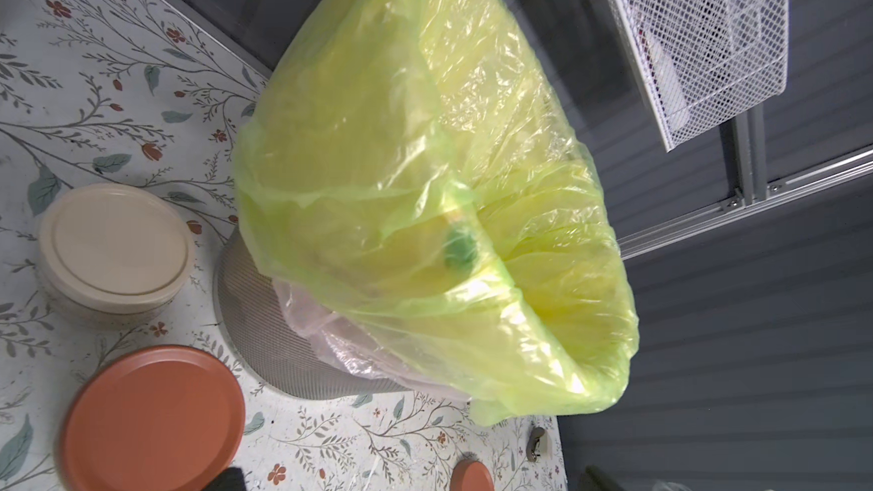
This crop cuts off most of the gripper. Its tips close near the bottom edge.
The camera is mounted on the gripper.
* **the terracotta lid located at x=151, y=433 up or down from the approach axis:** down
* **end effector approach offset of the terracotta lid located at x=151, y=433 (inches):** 2.4
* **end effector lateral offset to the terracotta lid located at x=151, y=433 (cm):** 13.2 to the left
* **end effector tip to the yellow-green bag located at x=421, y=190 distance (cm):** 8.4
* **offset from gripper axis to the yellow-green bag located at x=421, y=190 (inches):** 0.2 to the right and 2.6 up
